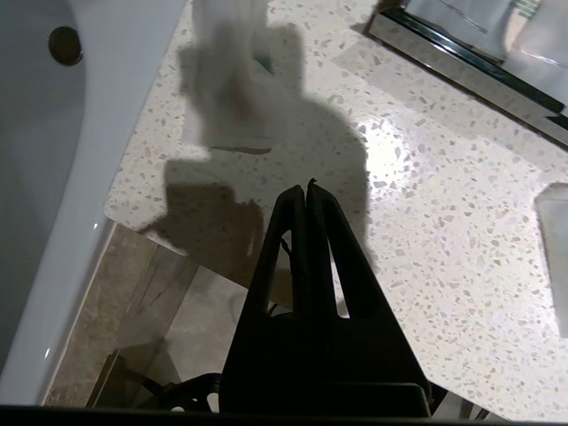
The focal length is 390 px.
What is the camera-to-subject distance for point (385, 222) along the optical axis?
0.748 feet

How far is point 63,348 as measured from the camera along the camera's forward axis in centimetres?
56.0

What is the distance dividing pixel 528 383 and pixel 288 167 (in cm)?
20.4

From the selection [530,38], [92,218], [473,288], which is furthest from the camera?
[92,218]

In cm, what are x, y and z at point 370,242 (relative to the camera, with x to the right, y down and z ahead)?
(5.1, 1.8, 23.1)

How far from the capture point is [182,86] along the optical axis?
0.220m

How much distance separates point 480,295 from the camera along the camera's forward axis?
0.233 m

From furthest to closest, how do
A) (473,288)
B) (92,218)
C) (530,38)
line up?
(92,218)
(473,288)
(530,38)

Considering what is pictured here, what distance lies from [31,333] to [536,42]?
65.9cm

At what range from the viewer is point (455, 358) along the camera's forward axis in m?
0.244

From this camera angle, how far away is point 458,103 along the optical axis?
21.1 cm

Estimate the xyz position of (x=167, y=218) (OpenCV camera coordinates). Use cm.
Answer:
(-7.4, 0.3, 23.8)

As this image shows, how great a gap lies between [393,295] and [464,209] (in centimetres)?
6.6

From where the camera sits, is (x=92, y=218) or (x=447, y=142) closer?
(x=447, y=142)

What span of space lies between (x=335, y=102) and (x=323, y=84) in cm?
1.1

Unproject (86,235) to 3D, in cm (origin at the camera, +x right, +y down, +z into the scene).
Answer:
(-26.5, 3.0, 50.3)

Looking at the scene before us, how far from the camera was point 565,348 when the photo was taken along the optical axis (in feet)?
0.775

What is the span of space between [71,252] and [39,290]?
0.081m

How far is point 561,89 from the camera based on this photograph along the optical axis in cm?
18.1

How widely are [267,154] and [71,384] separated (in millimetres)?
580

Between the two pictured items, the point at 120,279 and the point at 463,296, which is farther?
the point at 120,279

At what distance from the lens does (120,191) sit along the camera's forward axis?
9.28 inches

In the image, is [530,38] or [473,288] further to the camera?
[473,288]
